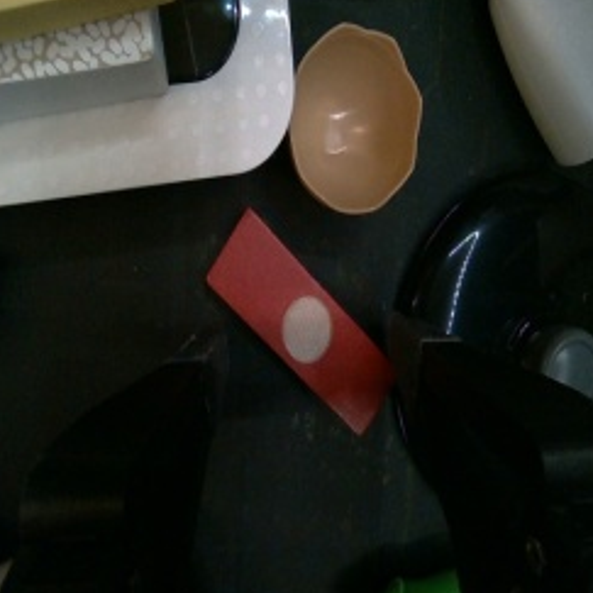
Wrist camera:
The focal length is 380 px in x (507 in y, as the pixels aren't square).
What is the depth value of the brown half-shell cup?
13.2 cm

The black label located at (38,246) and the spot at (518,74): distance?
No black label in this image

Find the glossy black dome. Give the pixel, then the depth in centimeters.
(503,252), 14.8 cm

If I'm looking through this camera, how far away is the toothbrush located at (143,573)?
Toothbrush not found

